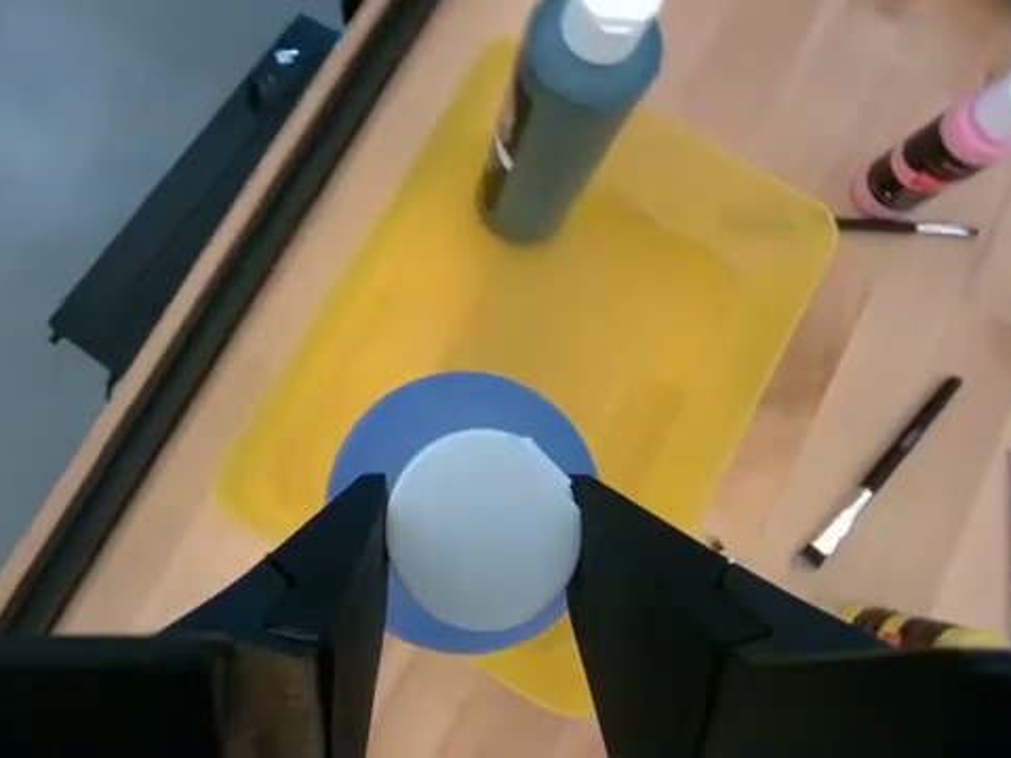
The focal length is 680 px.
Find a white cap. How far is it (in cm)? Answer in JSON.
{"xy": [597, 43], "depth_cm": 22.3}
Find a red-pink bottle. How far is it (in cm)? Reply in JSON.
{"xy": [980, 129], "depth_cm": 30.2}
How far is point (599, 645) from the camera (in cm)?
8.7
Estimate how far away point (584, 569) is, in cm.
9.2
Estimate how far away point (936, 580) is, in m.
0.347
